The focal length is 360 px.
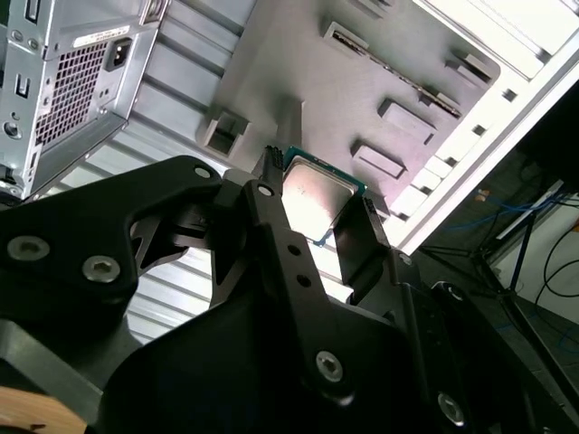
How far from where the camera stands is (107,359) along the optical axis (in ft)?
0.201

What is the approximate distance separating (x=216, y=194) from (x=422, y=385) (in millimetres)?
75

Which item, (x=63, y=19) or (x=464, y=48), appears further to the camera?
(x=464, y=48)

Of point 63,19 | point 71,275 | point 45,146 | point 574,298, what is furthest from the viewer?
point 574,298

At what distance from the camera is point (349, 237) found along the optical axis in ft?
0.487

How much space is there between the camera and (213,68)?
329 millimetres

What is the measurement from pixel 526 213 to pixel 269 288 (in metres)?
1.273

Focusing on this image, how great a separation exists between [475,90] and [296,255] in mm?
319

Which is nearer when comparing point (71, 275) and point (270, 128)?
point (71, 275)

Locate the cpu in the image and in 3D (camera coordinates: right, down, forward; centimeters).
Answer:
(317, 192), at (1.2, -1.0, 15.4)

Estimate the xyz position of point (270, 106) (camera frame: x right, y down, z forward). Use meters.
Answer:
(-0.017, -0.104, 0.341)

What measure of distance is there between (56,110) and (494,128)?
1.245 feet

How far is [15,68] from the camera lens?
168 millimetres

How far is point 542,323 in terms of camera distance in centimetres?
160.2

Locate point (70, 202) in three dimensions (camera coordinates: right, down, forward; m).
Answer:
(-0.047, -0.003, 0.076)

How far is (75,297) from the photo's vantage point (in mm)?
60

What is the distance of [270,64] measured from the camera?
321 mm

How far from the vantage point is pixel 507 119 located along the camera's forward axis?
35.1 cm
